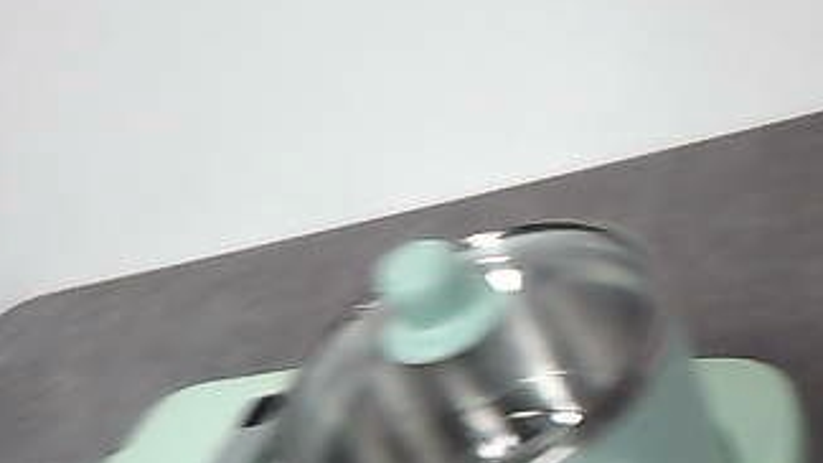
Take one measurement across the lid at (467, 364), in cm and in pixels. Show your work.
Real size ≈ 14.4 cm
Endpoints: (281, 436), (653, 294)
Apparent size = √((653 - 281)² + (436 - 294)²) = 398 px
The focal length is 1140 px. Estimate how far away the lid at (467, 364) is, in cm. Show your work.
Depth = focal length × real size / apparent size = 1140 × 14.4 / 398 = 41.2 cm
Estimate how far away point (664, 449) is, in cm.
38.7
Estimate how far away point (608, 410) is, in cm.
36.9
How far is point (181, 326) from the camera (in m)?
0.899
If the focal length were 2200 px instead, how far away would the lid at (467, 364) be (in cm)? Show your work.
Depth = focal length × real size / apparent size = 2200 × 14.4 / 398 = 79.6 cm
